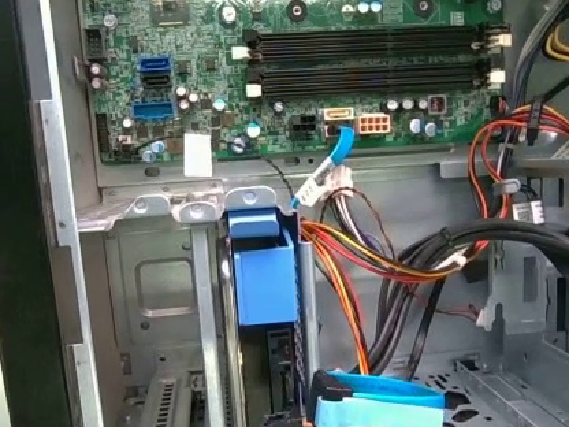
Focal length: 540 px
Looking at this photo, is the spot at pixel column 220, row 147 farther from the camera than the spot at pixel column 283, row 282?
[1] No
[2] Yes
Answer: [2] Yes
Looking at this photo, is the spot at pixel column 420, row 424 farther from the camera than the spot at pixel column 423, row 173?
[1] Yes
[2] No
Answer: [2] No
I'm wondering how far the spot at pixel column 220, row 147 is from the spot at pixel column 525, row 11.
[1] 214 mm
[2] 144 mm
Answer: [1] 214 mm
How far back from the lens is the spot at pixel column 525, row 11?
[1] 106 mm
[2] 58 mm
[3] 355 mm
[4] 194 mm
Answer: [3] 355 mm
Distance, the spot at pixel column 181, row 318 to the spot at pixel column 420, row 424?
[1] 316 mm
[2] 494 mm
[3] 202 mm
[4] 773 mm
Answer: [3] 202 mm
Checking: how far is the spot at pixel column 181, row 318 from my camera right now?
[1] 349 mm
[2] 599 mm
Answer: [1] 349 mm
Where along the depth axis is the spot at pixel column 446, row 32, counting from the camera?
[1] 335 mm
[2] 169 mm
[3] 85 mm
[4] 664 mm
Answer: [1] 335 mm
